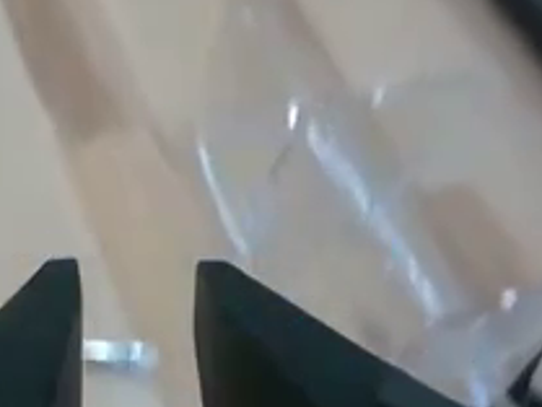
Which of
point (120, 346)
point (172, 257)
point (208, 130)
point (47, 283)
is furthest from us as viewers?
point (208, 130)

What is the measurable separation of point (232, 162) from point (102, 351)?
3.72 inches

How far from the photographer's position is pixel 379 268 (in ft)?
1.063

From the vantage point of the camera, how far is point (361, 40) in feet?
1.268

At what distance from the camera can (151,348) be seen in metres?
0.278

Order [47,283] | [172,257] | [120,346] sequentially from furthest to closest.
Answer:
[172,257] > [120,346] > [47,283]

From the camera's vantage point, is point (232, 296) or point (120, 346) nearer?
point (232, 296)

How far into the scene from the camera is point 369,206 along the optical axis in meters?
0.338

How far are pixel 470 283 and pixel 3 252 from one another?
0.168m

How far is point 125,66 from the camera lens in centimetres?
33.8

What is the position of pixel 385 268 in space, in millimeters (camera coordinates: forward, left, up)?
(325, -39, -23)

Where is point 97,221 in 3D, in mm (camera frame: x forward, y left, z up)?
(297, 61, -7)

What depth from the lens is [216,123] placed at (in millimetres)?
336

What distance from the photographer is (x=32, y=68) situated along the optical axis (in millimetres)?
323

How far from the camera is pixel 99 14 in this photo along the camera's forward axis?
0.350 metres

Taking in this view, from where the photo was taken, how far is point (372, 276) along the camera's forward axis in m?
0.321

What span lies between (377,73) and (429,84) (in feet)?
0.073

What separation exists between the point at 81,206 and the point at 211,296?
209 mm

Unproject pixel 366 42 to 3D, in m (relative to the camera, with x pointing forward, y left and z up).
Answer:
(0.386, -0.040, 0.071)

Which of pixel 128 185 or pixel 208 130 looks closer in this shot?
pixel 128 185

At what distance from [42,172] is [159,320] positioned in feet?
0.226

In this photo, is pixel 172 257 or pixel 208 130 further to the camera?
pixel 208 130

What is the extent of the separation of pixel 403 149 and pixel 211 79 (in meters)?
0.081
